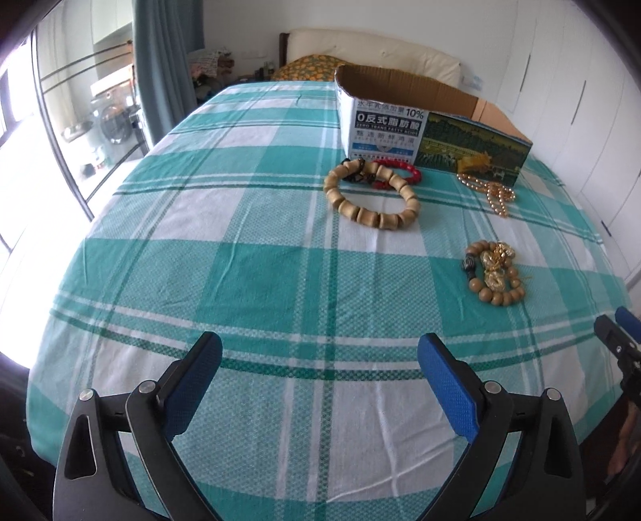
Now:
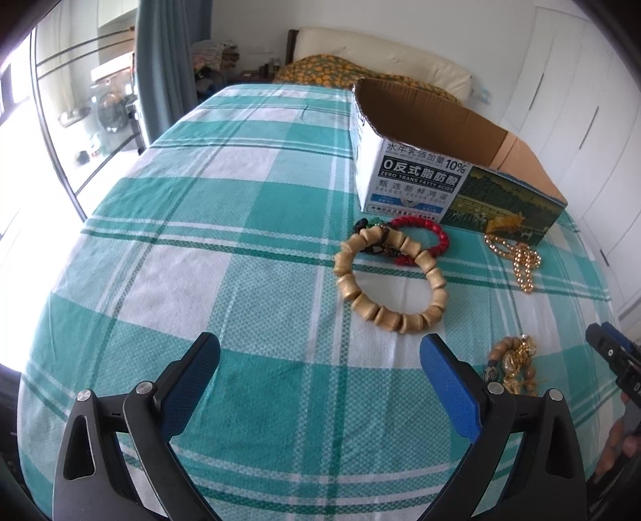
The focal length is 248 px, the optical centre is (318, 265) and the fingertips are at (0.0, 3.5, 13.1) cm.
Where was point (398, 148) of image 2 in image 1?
[366, 104]
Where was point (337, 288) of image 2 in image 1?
[327, 201]
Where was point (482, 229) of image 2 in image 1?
[454, 170]
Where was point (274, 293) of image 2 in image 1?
[279, 207]
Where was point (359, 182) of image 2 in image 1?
[343, 138]
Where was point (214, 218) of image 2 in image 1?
[230, 170]
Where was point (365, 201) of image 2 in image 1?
[348, 149]
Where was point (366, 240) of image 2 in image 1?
[347, 168]
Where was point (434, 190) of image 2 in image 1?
[402, 136]
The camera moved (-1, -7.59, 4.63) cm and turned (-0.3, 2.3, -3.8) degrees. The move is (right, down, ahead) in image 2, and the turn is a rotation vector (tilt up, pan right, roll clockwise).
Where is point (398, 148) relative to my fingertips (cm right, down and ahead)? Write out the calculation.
Same point in image 1: (366, 104)
Lens distortion: too large to triangulate
Estimated depth ≈ 17.4 cm
Right of the camera ≈ 6.4 cm
Down from the camera ≈ -9.3 cm
From the fingertips = (right, down, depth) − fingertips = (6.4, -9.3, 17.4) − (0.0, 3.5, 13.1) = (6.4, -12.8, 4.3) cm
Between the fingers? no
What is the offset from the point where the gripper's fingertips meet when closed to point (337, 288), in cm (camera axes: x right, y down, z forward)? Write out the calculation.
Same point in image 1: (327, 201)
Lens distortion: small
Corrected for the turn = (327, 201) rotated by (0.3, -2.3, 3.8) degrees = (321, 200)
Shift in y = 200 − 288 = -88 px
Pixels from centre = 200 − 265 = -65 px
Depth = (focal length × move down − pixels from centre × move ahead) / shift = (248 × (-7.59) − (-65) × 4.63) / (-88) = (-1882.32 − (-300.95)) / (-88) = -1581.37 / (-88) = 18.0 cm
Right of the camera = (x − centre x) × depth / focal length = (337 − 318) × 18.0 / 248 = 1.4 cm
Down from the camera = (y − centre y) × depth / focal length = (288 − 265) × 18.0 / 248 = 1.7 cm
From the fingertips = (right, down, depth) − fingertips = (1.4, 1.7, 18.0) − (0.0, 3.5, 13.1) = (1.4, -1.8, 4.9) cm
Between the fingers? no
